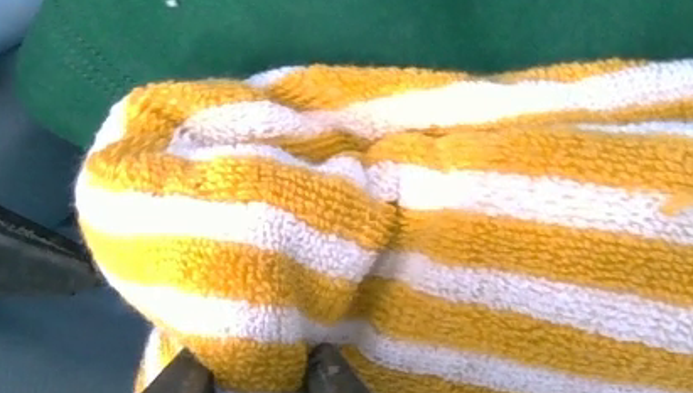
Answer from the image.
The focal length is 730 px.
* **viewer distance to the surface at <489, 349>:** 135 millimetres.
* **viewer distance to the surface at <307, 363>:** 127 millimetres.
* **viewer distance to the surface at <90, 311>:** 247 millimetres.
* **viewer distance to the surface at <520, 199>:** 131 millimetres.
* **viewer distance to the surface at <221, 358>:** 119 millimetres.
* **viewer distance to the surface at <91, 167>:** 135 millimetres.
